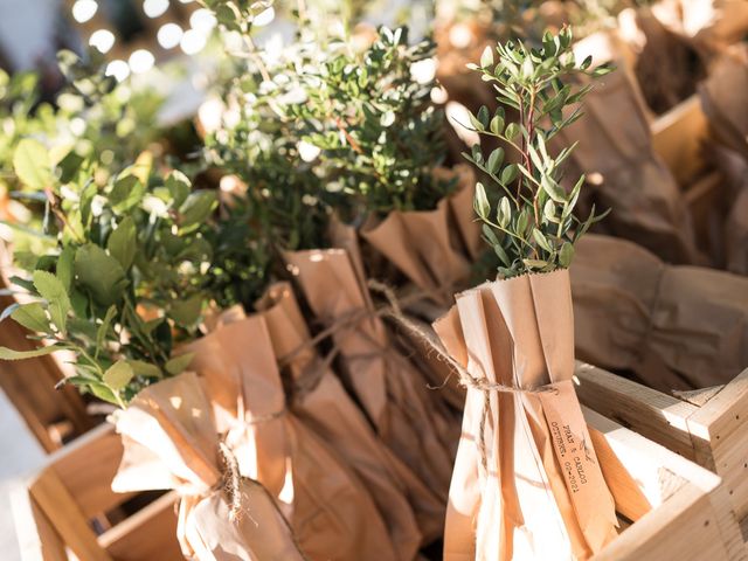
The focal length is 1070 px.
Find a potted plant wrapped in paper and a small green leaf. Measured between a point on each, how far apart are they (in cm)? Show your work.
Potted plant wrapped in paper: pixel (330, 250), depth: about 79.3 cm
Small green leaf: pixel (53, 297), depth: about 67.5 cm
Offset in the image plane: about 17.3 cm
Depth offset = 79.3 - 67.5 = 11.8 cm
Straight-line distance = sqrt(offset in the image plane^2 + depth offset^2) = sqrt(17.3^2 + 11.8^2) = 20.9 cm
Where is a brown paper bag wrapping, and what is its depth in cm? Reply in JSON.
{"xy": [375, 362], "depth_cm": 81.6}
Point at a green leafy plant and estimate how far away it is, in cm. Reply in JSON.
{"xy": [330, 133], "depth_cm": 75.5}
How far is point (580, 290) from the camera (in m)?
0.833
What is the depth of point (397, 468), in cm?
81.8
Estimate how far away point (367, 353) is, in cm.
81.8
